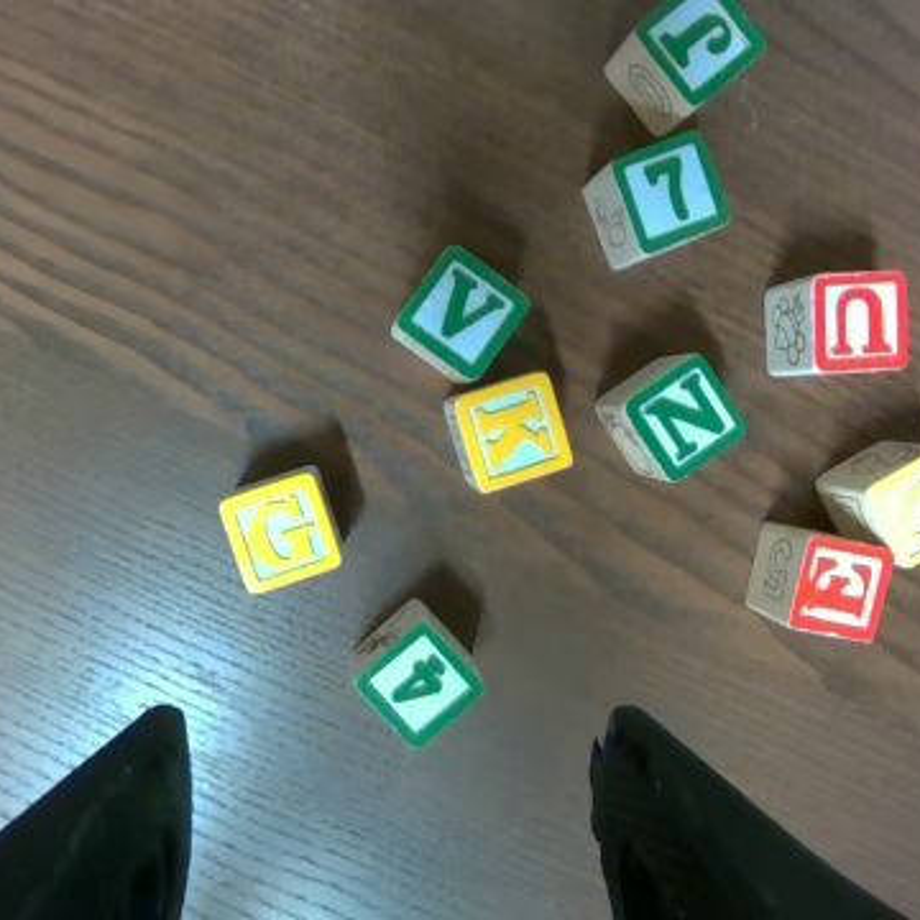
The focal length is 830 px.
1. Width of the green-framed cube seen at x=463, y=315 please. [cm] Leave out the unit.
3.0
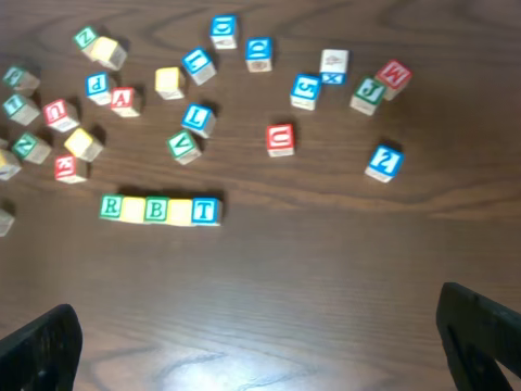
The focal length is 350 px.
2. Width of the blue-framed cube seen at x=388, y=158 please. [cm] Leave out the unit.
3.1
